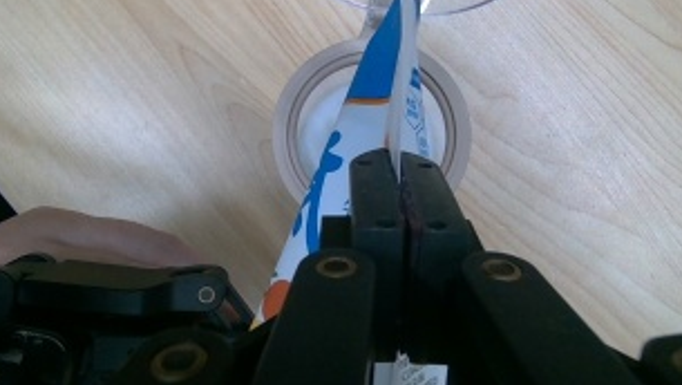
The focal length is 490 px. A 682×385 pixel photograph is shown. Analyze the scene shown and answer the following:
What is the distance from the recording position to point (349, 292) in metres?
0.069

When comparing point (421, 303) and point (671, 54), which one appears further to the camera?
point (671, 54)

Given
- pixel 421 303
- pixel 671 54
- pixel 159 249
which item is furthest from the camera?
pixel 671 54

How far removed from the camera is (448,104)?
192mm

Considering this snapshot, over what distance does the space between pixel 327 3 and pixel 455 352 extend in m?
0.250

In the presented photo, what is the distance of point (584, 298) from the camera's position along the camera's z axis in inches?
11.03

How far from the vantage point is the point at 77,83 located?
0.953ft

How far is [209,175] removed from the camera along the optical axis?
11.33 inches

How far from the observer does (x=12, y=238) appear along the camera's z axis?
182 millimetres

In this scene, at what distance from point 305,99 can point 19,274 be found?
0.112 meters

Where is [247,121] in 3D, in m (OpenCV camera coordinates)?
(-0.055, -0.042, 0.287)

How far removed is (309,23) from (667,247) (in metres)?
0.247

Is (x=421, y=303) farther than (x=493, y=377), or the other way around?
(x=421, y=303)

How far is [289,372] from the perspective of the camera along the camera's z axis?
2.14 inches

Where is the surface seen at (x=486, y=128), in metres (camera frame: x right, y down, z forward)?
(0.085, -0.037, 0.282)

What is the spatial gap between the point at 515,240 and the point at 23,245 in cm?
24.1

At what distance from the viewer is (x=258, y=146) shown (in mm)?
286

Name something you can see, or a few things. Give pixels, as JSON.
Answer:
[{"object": "pouch", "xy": [396, 74]}]
